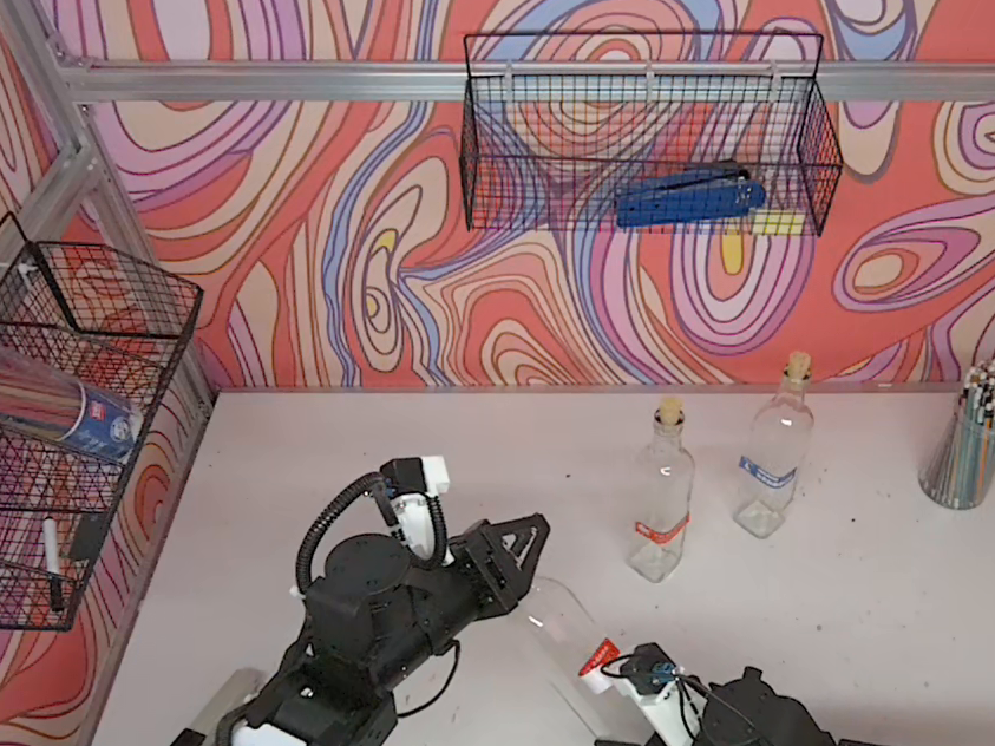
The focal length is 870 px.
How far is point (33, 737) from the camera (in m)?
0.88
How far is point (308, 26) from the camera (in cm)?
89.0
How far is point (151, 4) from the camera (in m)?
0.86
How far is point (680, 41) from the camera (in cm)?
91.0
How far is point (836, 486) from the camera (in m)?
1.12
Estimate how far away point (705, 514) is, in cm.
110.3
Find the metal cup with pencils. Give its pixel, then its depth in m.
(959, 471), 1.057 m
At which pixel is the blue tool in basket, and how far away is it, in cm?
(692, 196), 92.2 cm
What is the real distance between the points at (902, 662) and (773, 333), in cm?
47.6
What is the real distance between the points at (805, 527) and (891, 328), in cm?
32.4
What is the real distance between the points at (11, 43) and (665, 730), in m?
0.90
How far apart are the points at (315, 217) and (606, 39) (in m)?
0.41
